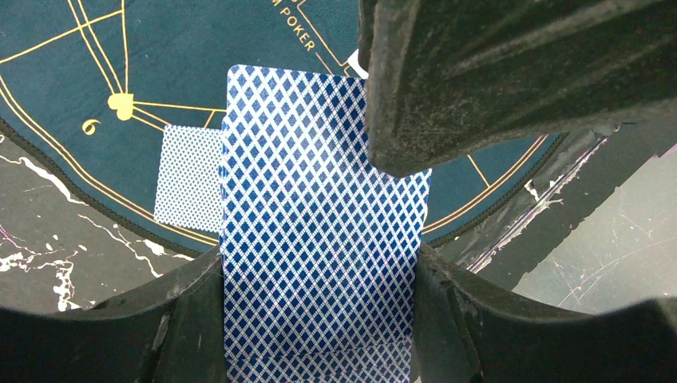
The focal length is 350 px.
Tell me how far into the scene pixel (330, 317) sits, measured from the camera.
0.11m

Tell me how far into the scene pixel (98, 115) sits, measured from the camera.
0.28m

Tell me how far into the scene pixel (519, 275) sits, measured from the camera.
0.37m

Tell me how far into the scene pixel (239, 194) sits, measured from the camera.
0.10m

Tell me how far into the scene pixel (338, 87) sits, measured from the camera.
0.10m

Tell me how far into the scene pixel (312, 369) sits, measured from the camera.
0.12m

